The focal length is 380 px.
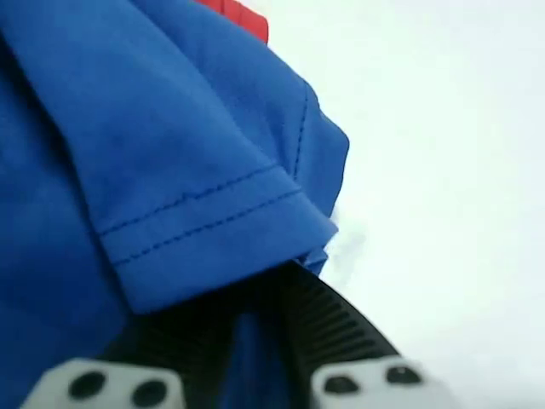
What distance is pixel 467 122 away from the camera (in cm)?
18.3

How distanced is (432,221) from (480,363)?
7.5 centimetres

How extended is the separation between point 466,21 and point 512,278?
12.6 centimetres

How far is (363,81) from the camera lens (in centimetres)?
17.0

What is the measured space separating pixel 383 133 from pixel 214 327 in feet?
0.386

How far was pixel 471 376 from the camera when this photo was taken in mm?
186

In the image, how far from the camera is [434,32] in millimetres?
178

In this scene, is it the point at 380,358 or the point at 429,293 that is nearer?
the point at 380,358

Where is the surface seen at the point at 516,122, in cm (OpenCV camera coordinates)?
(11.6, -4.1, 19.0)

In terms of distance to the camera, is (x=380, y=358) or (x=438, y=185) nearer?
(x=380, y=358)

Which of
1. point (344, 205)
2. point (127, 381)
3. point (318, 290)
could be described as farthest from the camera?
point (344, 205)

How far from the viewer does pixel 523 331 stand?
0.194 meters

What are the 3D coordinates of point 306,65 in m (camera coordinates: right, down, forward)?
(0.011, -0.060, 0.164)

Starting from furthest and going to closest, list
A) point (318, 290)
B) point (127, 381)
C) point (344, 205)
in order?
point (344, 205)
point (318, 290)
point (127, 381)

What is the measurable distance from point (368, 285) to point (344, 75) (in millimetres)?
94

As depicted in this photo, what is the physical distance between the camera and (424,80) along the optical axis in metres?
0.177

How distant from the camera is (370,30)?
17.0cm

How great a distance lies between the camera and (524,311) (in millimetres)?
194

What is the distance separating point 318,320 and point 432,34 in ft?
0.483

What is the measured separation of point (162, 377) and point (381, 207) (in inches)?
4.92

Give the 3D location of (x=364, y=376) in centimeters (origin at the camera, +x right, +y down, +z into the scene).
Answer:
(1.6, 3.4, 7.6)

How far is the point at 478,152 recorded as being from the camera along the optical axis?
0.607 feet

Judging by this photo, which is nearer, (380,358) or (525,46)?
(380,358)
